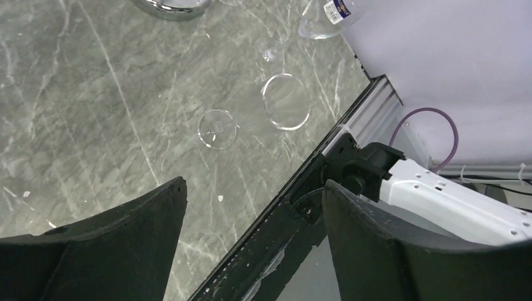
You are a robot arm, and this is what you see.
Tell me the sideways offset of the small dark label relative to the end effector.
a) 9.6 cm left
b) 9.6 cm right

b)

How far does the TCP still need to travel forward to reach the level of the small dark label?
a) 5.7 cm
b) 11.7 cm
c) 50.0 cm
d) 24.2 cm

d)

